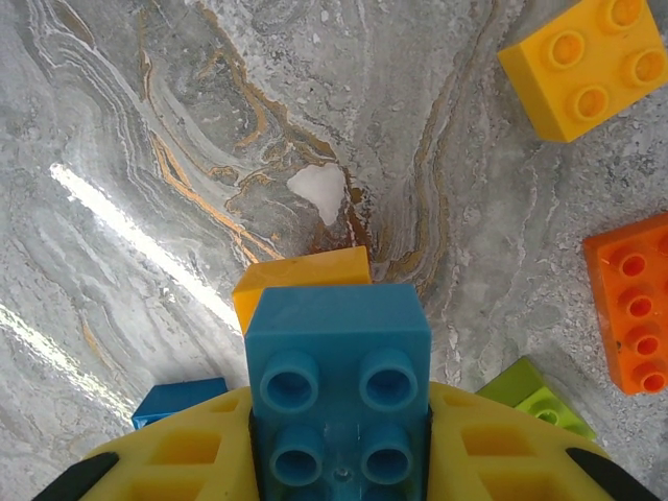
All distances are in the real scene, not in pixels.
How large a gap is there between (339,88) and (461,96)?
0.130 ft

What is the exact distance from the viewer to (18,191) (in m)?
0.146

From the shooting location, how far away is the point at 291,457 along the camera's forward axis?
3.01 inches

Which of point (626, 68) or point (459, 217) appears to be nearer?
point (626, 68)

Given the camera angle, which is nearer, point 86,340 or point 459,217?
point 459,217

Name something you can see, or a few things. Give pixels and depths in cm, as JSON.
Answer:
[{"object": "yellow brick", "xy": [585, 67], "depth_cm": 11.0}, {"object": "lime brick", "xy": [538, 401], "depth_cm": 14.4}, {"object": "orange brick", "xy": [633, 303], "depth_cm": 13.6}, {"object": "yellow-orange brick", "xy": [303, 277], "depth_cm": 10.0}, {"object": "blue brick", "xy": [338, 355], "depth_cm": 7.2}]

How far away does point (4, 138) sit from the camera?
0.140 meters

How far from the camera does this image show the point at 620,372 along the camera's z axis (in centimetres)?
15.1

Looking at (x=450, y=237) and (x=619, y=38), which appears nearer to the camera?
(x=619, y=38)

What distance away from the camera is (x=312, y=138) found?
13.7cm

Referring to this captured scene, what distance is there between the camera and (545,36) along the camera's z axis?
108 millimetres

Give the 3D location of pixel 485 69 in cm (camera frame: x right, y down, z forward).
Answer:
(4.8, -5.8, 12.9)

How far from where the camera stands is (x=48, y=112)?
13.6 cm

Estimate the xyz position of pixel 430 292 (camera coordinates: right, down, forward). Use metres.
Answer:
(0.036, 0.016, 0.153)

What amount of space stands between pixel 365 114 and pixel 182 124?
0.062m

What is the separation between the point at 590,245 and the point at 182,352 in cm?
15.9

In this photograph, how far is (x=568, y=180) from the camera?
0.139 metres

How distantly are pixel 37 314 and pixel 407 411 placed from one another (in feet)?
0.520
